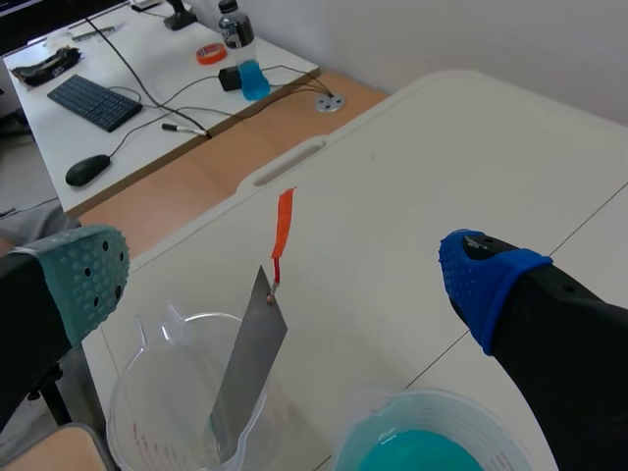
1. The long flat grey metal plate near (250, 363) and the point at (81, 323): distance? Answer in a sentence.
The straight-line distance between the long flat grey metal plate near (250, 363) and the point at (81, 323) is 5.1 in.
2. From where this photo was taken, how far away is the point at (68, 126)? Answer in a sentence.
The distance between the camera and the point at (68, 126) comes out to 40.3 in.
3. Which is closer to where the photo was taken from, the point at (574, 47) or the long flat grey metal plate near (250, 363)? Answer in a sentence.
Of the point at (574, 47) and the long flat grey metal plate near (250, 363), the camera is closer to the long flat grey metal plate near (250, 363).
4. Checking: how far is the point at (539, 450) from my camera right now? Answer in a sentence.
From the look of it, the point at (539, 450) is 9.3 in from the camera.
